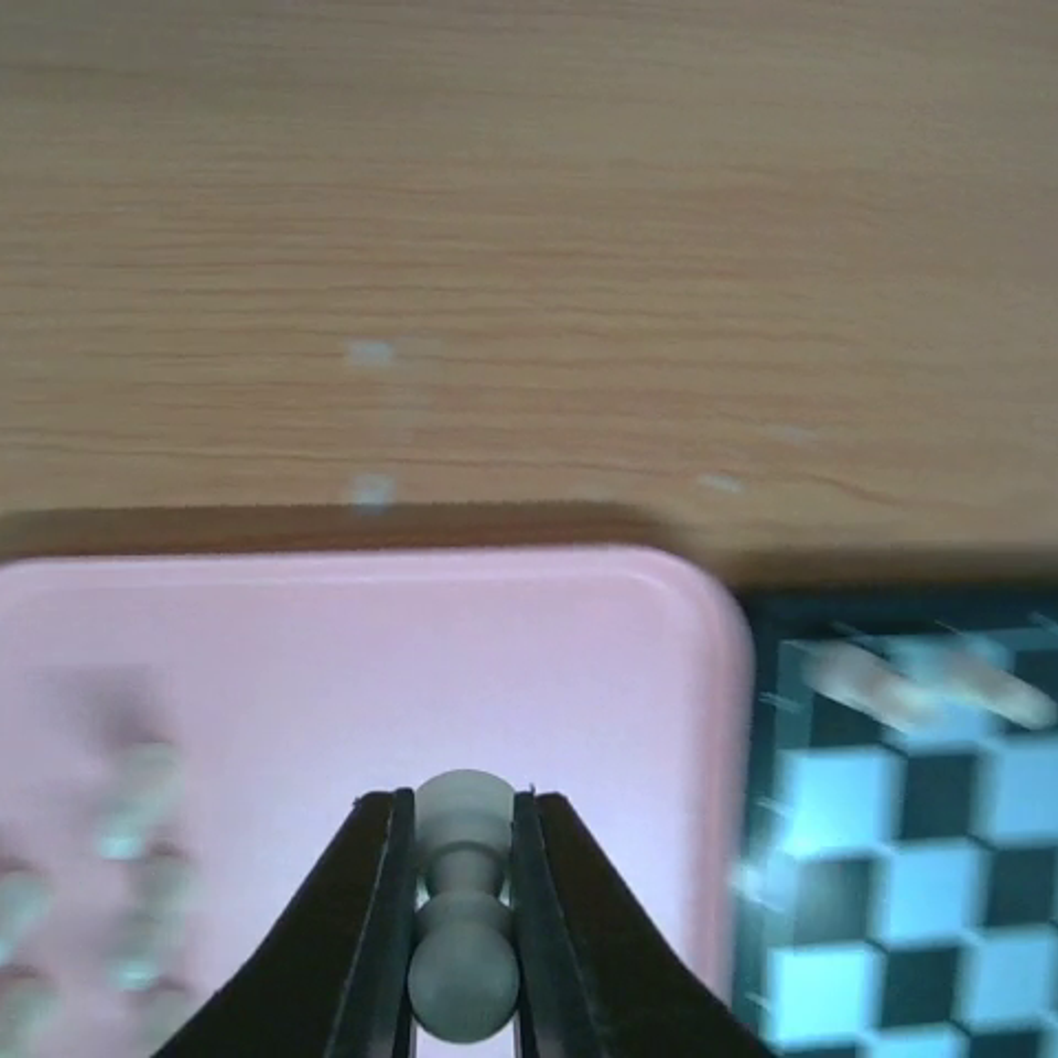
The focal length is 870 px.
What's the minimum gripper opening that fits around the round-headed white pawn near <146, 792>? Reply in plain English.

The round-headed white pawn near <146, 792> measures 0.018 m across.

